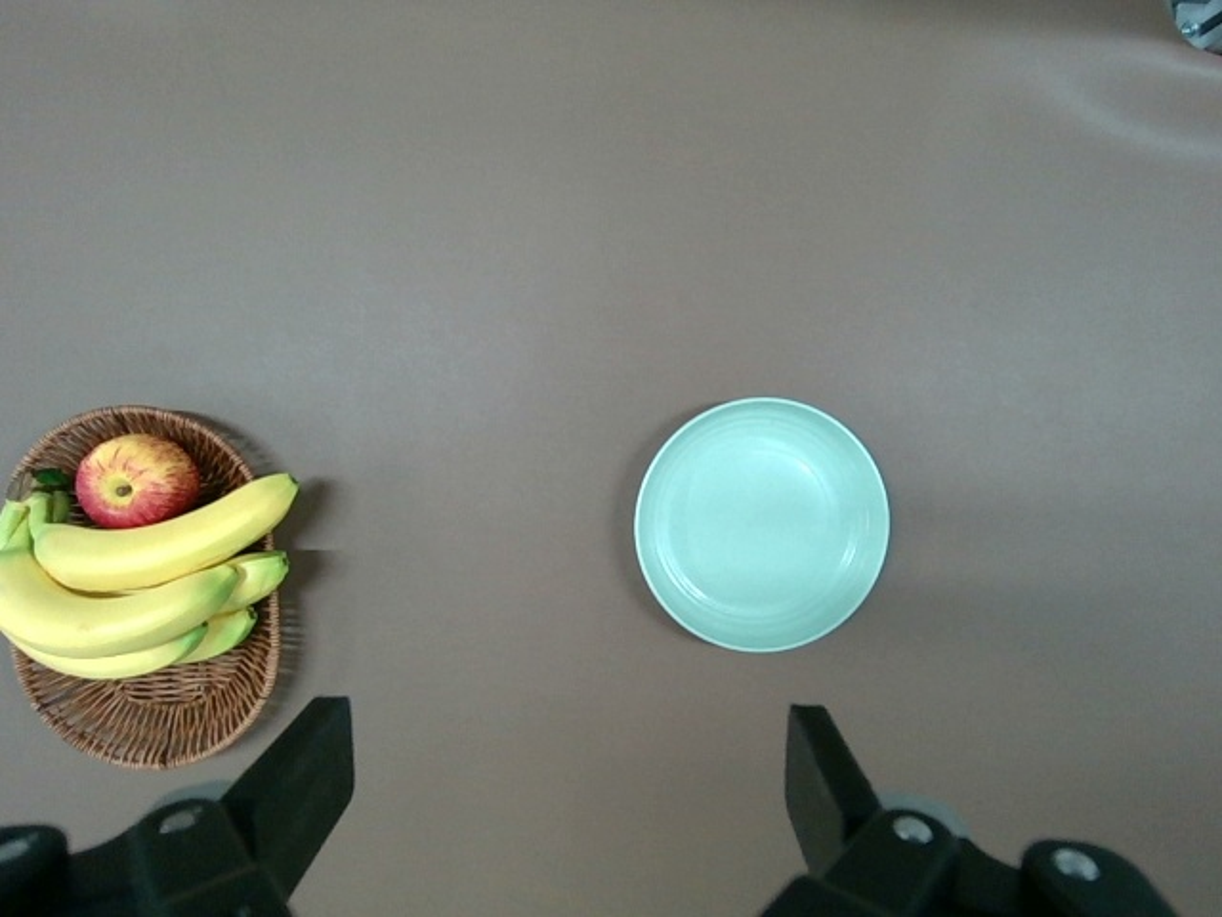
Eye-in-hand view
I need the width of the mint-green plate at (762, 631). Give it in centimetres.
Around 19.9cm across.
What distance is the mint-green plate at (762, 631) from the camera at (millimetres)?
Roughly 589mm.
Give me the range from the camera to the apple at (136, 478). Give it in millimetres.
That's 519mm.
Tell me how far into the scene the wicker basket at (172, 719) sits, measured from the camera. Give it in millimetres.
Roughly 587mm from the viewpoint.
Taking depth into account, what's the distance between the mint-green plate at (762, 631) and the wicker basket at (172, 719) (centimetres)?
It's about 47.7cm.
